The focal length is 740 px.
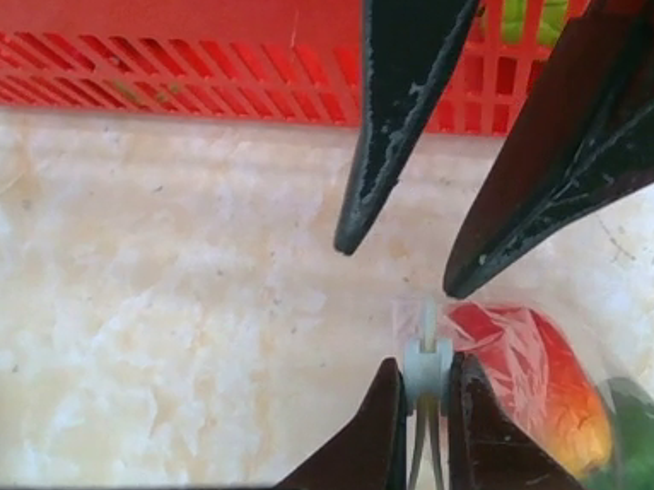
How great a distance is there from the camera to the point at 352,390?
0.395 metres

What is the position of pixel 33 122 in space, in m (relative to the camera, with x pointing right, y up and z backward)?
(-0.182, 0.077, -0.497)

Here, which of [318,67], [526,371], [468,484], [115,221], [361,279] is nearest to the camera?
[468,484]

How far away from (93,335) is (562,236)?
0.271 metres

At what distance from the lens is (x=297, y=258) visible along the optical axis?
426 mm

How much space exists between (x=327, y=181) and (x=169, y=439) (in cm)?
16.7

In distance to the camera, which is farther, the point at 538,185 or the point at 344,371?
the point at 344,371

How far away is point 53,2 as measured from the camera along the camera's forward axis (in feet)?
1.093

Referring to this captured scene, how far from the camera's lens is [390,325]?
1.316ft

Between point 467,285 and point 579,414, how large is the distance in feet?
0.386

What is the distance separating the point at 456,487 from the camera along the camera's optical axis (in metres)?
0.083

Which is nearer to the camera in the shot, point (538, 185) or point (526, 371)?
point (538, 185)

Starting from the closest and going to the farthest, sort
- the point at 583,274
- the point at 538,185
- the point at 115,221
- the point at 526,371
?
the point at 538,185, the point at 526,371, the point at 583,274, the point at 115,221

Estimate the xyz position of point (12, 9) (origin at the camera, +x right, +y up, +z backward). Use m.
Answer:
(-0.134, 0.102, -0.346)

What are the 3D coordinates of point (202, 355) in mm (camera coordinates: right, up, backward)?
(-67, -62, -422)

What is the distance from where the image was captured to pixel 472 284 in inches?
6.00

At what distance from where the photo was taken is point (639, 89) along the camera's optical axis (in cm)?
10.4

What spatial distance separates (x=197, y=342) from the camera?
425mm

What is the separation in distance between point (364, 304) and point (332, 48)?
0.471ft

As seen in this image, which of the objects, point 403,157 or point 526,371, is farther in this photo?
point 526,371

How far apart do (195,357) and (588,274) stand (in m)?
0.221

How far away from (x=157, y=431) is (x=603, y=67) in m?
0.354

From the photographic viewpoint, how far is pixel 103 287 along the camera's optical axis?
44.9cm
